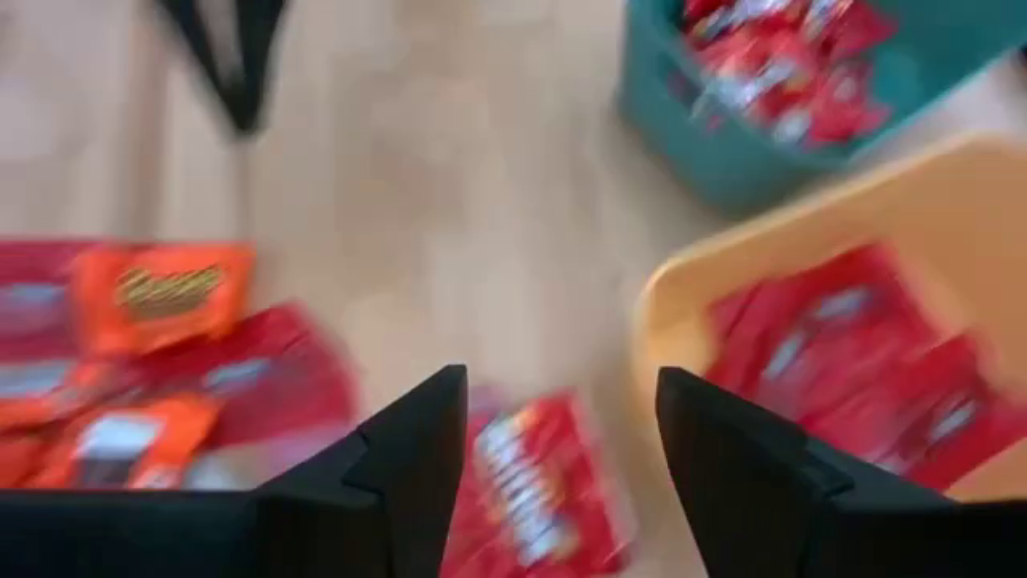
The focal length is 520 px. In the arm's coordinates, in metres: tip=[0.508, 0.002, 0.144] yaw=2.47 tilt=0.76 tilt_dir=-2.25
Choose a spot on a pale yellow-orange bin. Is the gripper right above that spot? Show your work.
Pale yellow-orange bin: pixel (939, 206)
Going straight down, the gripper lands at: (537, 449)
Gap right in the image ≈ 0.195 m
Gap up in the image ≈ 0.110 m
Image right, in the arm's axes = (cos(yaw), sin(yaw)) = (cos(2.47), sin(2.47)) = (-0.783, 0.622)
Image up, in the arm's axes = (-sin(yaw), cos(yaw)) = (-0.622, -0.783)
Move = gap right * image right + gap up * image up = 0.195 * (-0.783, 0.622) + 0.110 * (-0.622, -0.783) = (-0.221, 0.035) m
Target = tip + move = (0.508, 0.002) + (-0.221, 0.035) = (0.287, 0.037) m
Distance to move = sqrt((-0.221)^2 + 0.035^2) = 0.224 m
Lined up (within 0.02 m)? 0.224 >= 0.02, so no
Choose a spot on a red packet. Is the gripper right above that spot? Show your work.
Red packet: pixel (273, 370)
Going straight down, the gripper lands at: (537, 449)
Gap right in the image ≈ -0.122 m
Gap up in the image ≈ 0.035 m
Image right, in the arm's axes = (cos(yaw), sin(yaw)) = (cos(2.47), sin(2.47)) = (-0.783, 0.622)
Image up, in the arm's axes = (-sin(yaw), cos(yaw)) = (-0.622, -0.783)
Move = gap right * image right + gap up * image up = -0.122 * (-0.783, 0.622) + 0.035 * (-0.622, -0.783) = (0.074, -0.103) m
Target = tip + move = (0.508, 0.002) + (0.074, -0.103) = (0.582, -0.101) m
Distance to move = sqrt(0.074^2 + (-0.103)^2) = 0.127 m
Lined up (within 0.02 m)? 0.127 >= 0.02, so no
